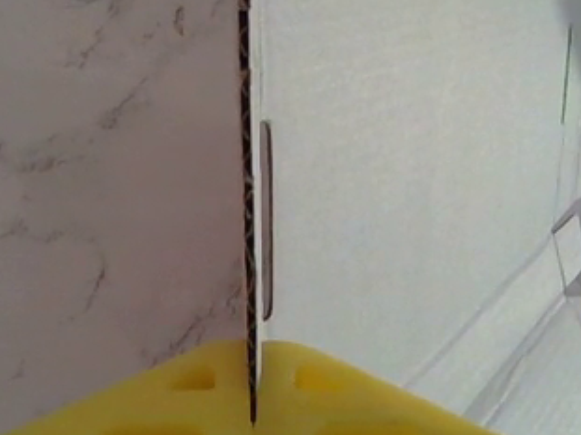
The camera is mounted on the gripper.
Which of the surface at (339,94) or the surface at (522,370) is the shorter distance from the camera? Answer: Of the surface at (522,370) and the surface at (339,94), the one nearer the lens is the surface at (339,94).
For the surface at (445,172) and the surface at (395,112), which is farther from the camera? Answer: Of the surface at (445,172) and the surface at (395,112), the one farther from the camera is the surface at (445,172).
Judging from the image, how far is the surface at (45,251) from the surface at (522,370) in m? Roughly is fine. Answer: The estimated distance from the surface at (522,370) to the surface at (45,251) is 0.18 m.
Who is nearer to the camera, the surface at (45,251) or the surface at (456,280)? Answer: Of the surface at (45,251) and the surface at (456,280), the shallower in depth is the surface at (456,280).
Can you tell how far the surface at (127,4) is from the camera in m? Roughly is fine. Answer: Along the camera's viewing axis, the surface at (127,4) is 0.30 m out.
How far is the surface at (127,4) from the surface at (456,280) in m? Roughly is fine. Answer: The direct distance between the surface at (127,4) and the surface at (456,280) works out to 0.18 m.
